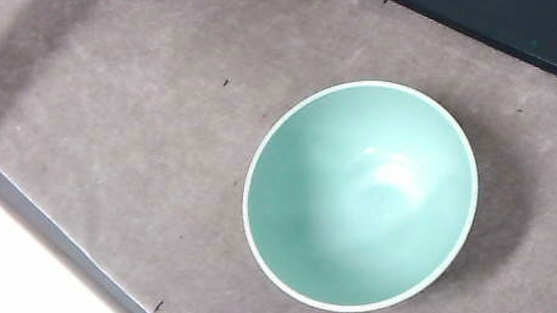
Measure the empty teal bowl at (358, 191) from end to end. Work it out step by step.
True size ≈ 12.3 cm
Endpoints: (243, 197), (475, 197)
Size in the image = 475 - 243 = 232 px
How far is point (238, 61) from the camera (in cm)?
39.0
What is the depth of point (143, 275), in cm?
36.2
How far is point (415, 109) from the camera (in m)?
0.296
